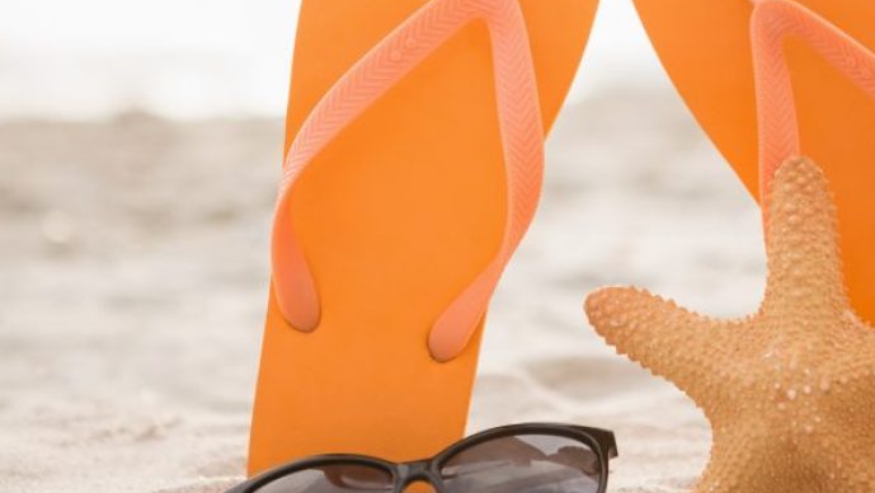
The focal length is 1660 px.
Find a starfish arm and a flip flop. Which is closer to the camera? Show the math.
Starfish arm: pixel (661, 336), depth ≈ 54.5 cm
Flip flop: pixel (420, 130), depth ≈ 66.2 cm
Comparison: 54.5 < 66.2
Answer: starfish arm
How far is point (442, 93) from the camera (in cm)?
66.2
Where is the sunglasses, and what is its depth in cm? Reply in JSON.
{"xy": [455, 474], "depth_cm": 55.7}
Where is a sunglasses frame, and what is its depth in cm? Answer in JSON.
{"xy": [432, 479], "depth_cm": 55.3}
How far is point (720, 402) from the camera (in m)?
0.528
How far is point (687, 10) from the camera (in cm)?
65.6
